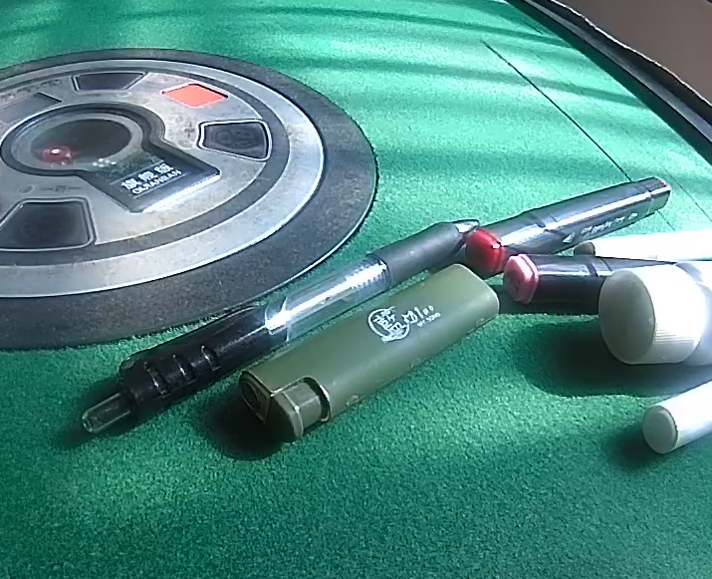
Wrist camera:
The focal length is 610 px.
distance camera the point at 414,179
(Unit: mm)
243 millimetres, roughly.

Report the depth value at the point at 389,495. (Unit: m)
Maybe 0.132 metres.

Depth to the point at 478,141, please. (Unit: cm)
I'd say 28.8 centimetres.

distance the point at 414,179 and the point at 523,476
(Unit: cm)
It's about 13.3 centimetres.

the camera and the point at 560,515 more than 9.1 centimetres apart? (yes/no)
Yes

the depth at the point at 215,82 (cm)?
I'd say 28.8 centimetres.

